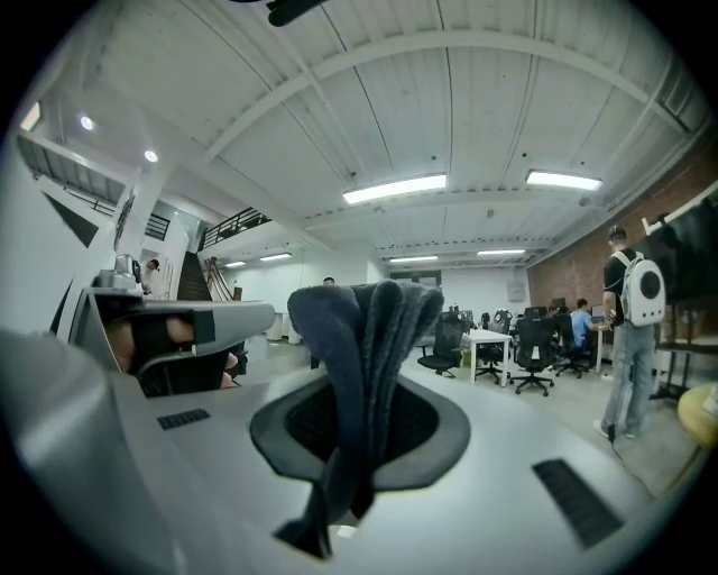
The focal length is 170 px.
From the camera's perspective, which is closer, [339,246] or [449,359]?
[449,359]

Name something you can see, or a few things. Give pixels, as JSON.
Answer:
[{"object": "folded cloth", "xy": [360, 337]}]

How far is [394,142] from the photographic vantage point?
4.884 feet

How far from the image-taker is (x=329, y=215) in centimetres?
291.9

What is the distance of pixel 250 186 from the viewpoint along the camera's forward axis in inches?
79.80

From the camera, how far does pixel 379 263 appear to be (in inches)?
190.29

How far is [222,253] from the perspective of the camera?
4398 millimetres

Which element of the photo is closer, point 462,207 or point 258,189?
point 258,189

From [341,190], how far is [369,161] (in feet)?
2.256

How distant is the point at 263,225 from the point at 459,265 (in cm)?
546.6

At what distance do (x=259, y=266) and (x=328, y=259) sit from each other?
273.4 cm

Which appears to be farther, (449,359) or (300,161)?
(449,359)

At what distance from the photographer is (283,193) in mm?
2350

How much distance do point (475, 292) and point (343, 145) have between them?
16.163 feet

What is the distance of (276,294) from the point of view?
15.252 feet

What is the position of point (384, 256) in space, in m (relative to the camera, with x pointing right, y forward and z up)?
(0.591, 4.652, 0.759)

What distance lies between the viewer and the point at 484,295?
4382 mm

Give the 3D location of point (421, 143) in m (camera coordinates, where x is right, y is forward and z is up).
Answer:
(0.625, 1.459, 1.510)
